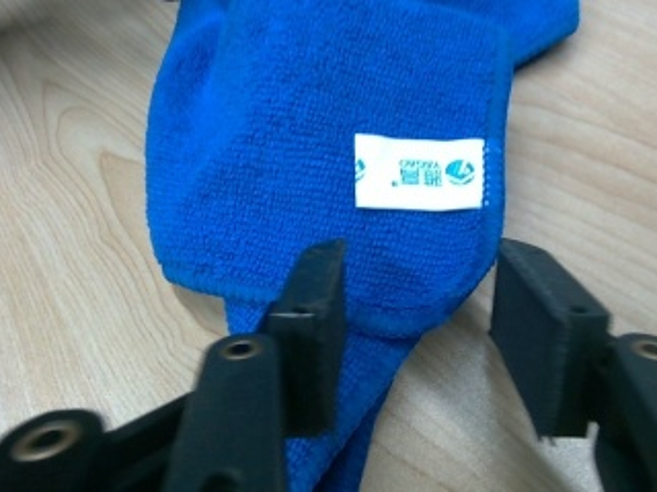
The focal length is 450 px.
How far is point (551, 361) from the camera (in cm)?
7.2
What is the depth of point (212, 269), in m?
0.117
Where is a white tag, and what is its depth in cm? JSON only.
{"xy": [417, 175], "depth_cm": 12.8}
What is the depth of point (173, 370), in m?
0.132
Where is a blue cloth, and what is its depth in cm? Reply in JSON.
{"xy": [292, 74], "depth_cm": 13.1}
